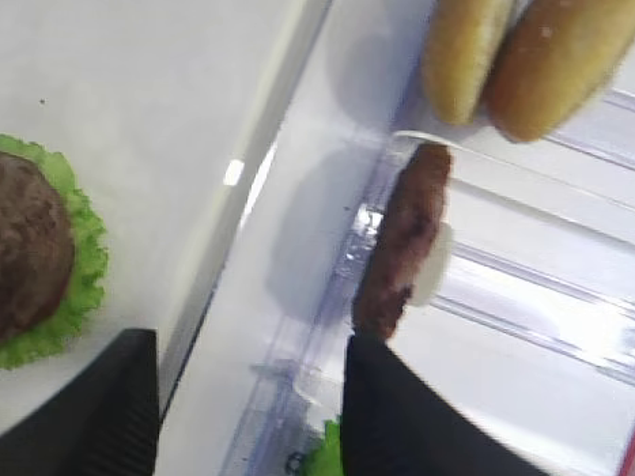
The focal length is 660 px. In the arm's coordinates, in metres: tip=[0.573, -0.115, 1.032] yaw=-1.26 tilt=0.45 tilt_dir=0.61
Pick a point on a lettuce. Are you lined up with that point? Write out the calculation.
Lettuce: at (48, 339)
Going straight down, the gripper lands at: (312, 298)
Error right in the image ≈ -0.127 m
Error up in the image ≈ -0.020 m
Image right, in the arm's axes = (cos(yaw), sin(yaw)) = (cos(-1.26), sin(-1.26)) = (0.306, -0.952)
Image up, in the arm's axes = (-sin(yaw), cos(yaw)) = (0.952, 0.306)
Move = error right × image right + error up × image up = -0.127 × (0.306, -0.952) + (-0.020) × (0.952, 0.306) = (-0.058, 0.115) m
Target = tip + move = (0.573, -0.115) + (-0.058, 0.115) = (0.515, 0.000) m
Length of the move = √((-0.058)² + 0.115²) = 0.129 m
Lined up (within 0.02 m)? 0.129 ≥ 0.02, so no
